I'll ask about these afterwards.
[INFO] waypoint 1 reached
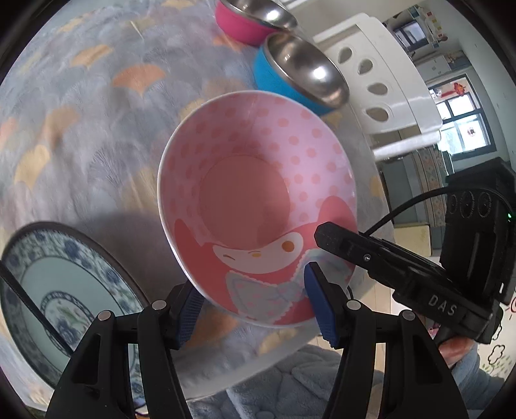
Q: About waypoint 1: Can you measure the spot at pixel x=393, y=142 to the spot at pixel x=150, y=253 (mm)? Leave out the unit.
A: 451
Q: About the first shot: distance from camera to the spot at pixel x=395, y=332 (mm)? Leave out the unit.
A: 55
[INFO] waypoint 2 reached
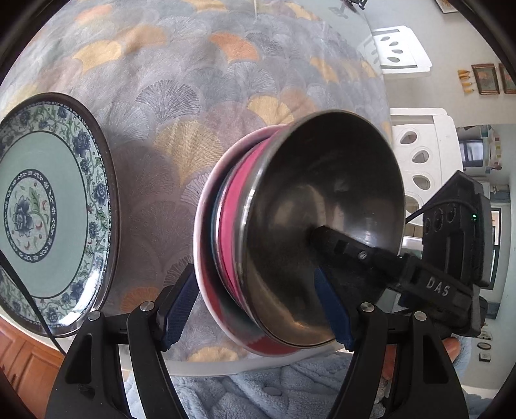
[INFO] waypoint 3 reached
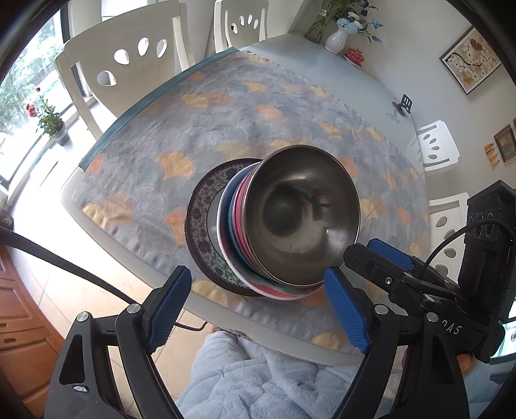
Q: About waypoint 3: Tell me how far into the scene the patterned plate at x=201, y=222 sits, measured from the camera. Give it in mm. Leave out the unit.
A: 238
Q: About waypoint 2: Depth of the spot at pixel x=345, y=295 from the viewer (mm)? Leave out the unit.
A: 80
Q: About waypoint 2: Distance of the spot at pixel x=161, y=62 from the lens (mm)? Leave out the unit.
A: 113
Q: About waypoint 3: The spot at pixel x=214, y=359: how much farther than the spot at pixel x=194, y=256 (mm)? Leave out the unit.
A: 142
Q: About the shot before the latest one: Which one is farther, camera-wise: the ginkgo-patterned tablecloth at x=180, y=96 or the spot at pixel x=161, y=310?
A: ginkgo-patterned tablecloth at x=180, y=96
